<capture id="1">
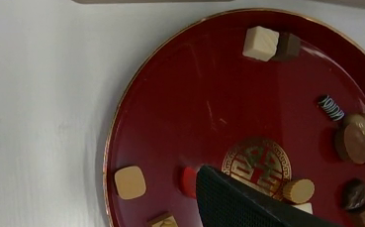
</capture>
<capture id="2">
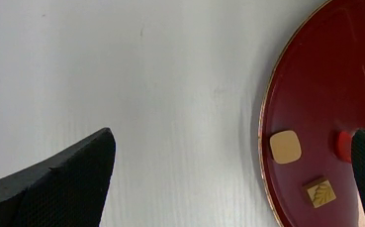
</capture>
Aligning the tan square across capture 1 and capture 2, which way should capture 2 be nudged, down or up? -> Down.
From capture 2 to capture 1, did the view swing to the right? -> Yes.
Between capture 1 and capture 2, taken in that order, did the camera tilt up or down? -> Down.
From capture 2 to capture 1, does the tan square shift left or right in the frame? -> Left.
